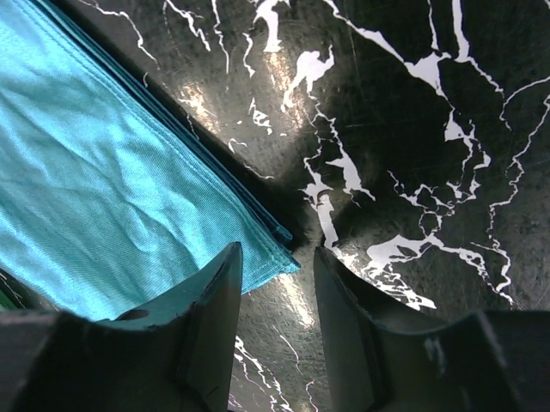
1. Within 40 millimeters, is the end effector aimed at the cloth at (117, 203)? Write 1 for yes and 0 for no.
0
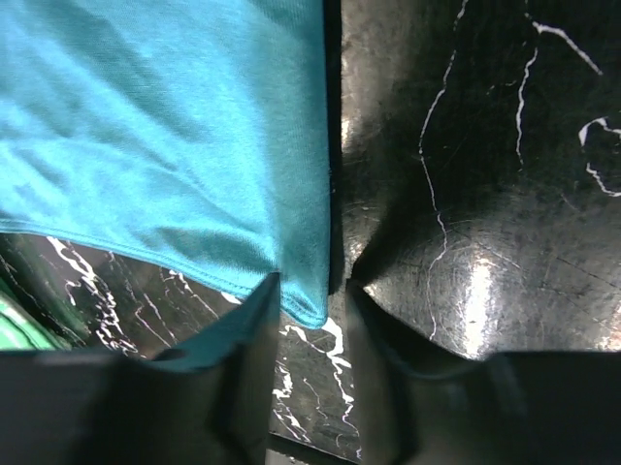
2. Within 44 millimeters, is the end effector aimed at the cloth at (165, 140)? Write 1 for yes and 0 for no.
0
